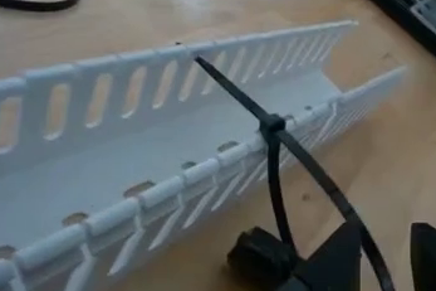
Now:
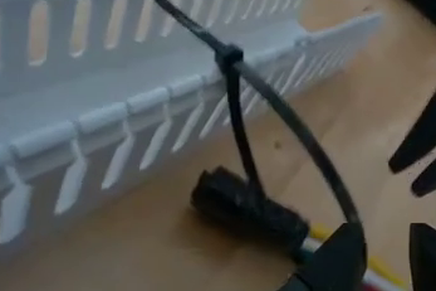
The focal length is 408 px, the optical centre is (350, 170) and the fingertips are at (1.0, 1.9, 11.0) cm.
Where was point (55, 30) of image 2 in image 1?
[113, 97]
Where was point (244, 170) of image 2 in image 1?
[278, 231]
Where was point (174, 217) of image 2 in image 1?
[209, 273]
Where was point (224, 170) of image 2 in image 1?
[259, 230]
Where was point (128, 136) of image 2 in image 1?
[181, 205]
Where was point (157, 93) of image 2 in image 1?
[209, 165]
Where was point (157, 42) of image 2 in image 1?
[198, 99]
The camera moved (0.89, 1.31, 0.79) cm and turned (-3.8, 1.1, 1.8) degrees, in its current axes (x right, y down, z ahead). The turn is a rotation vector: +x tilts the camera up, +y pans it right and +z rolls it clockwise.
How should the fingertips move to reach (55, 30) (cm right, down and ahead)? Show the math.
Match in image 1: (113, 97)
Lens distortion: small
With the camera's turn undone = (113, 97) rotated by (3.8, -1.1, -1.8) degrees = (96, 76)
Disparity in y = 76 − 30 = 46 px
Pixels from centre = 76 − 170 = -94 px
Depth = (focal length × move down − pixels from centre × move ahead) ÷ disparity = (408 × 1.31 − (-94) × 0.79) ÷ 46 = (534.48 − (-74.26)) ÷ 46 = 608.74 ÷ 46 = 13.2 cm
Right of the camera ≈ -9.7 cm
Down from the camera ≈ -4.6 cm
Offset = (right, down, depth) − fingertips = (-9.7, -4.6, 13.2) − (1.0, 1.9, 11.0) = (-10.7, -6.5, 2.2) cm
Between the fingers? no
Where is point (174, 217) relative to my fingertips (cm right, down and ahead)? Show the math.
Match in image 1: (209, 273)
Lens distortion: small
With the camera's turn undone = (209, 273) rotated by (3.8, -1.1, -1.8) degrees = (205, 250)
Disparity in y = 250 − 217 = 33 px
Pixels from centre = 250 − 170 = 80 px
Depth = (focal length × move down − pixels from centre × move ahead) ÷ disparity = (408 × 1.31 − 80 × 0.79) ÷ 33 = (534.48 − 63.2) ÷ 33 = 471.28 ÷ 33 = 14.3 cm
Right of the camera = (x − centre x) × depth ÷ focal length = (174 − 350) × 14.3 ÷ 408 = -6.2 cm
Down from the camera = (y − centre y) × depth ÷ focal length = (217 − 170) × 14.3 ÷ 408 = 1.6 cm
Offset = (right, down, depth) − fingertips = (-6.2, 1.6, 14.3) − (1.0, 1.9, 11.0) = (-7.2, -0.3, 3.3) cm
Between the fingers? no
